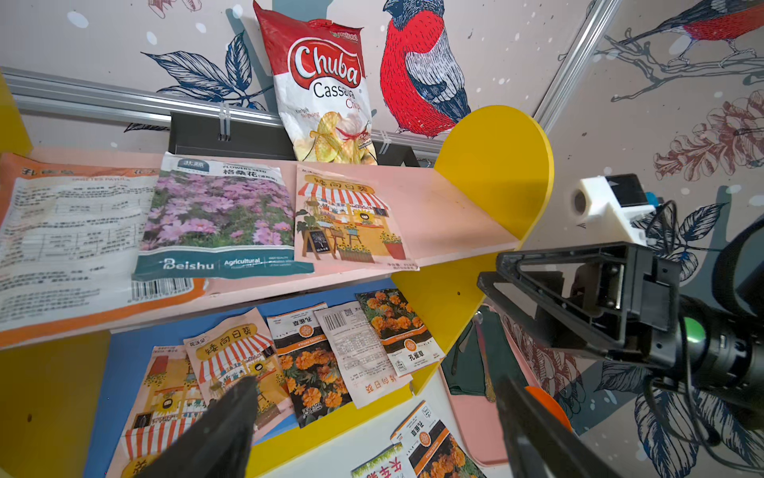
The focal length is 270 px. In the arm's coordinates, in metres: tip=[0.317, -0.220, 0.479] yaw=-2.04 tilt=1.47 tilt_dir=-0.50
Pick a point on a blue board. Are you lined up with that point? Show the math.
Blue board: pixel (120, 392)
Going straight down, the gripper lands at: (342, 459)
Error right in the image ≈ -0.244 m
Error up in the image ≈ 0.127 m
Image right, in the arm's axes = (cos(yaw), sin(yaw)) = (cos(-2.04), sin(-2.04)) = (-0.452, -0.892)
Image up, in the arm's axes = (-sin(yaw), cos(yaw)) = (0.892, -0.452)
Move = error right * image right + error up * image up = -0.244 * (-0.452, -0.892) + 0.127 * (0.892, -0.452) = (0.224, 0.160) m
Goal = tip + move = (0.317, -0.220) + (0.224, 0.160) = (0.541, -0.060) m
Length of the move = sqrt(0.224^2 + 0.160^2) = 0.275 m
Lined up (within 0.02 m)? 0.275 >= 0.02, so no
